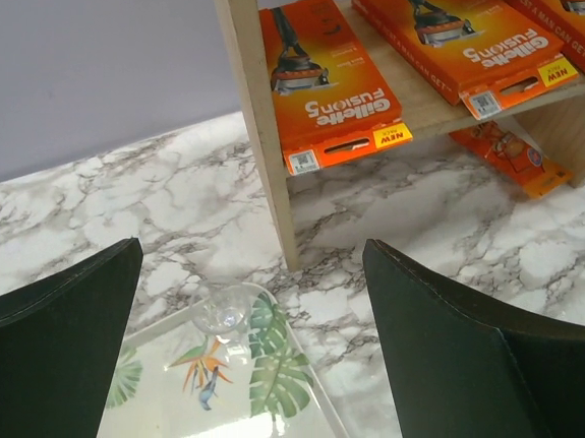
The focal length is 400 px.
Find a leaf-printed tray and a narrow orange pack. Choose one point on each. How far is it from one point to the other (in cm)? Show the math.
Leaf-printed tray: pixel (180, 382), depth ≈ 44.1 cm
Narrow orange pack: pixel (537, 174), depth ≈ 50.4 cm
Difference in the image plane ≈ 50.2 cm
Depth difference = 50.4 - 44.1 = 6.3 cm
Straight-line distance = √(difference in the image plane² + depth difference²) = √(50.2² + 6.3²) = 50.6 cm
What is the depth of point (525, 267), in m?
0.466
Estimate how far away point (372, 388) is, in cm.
42.0
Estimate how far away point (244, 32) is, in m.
0.214
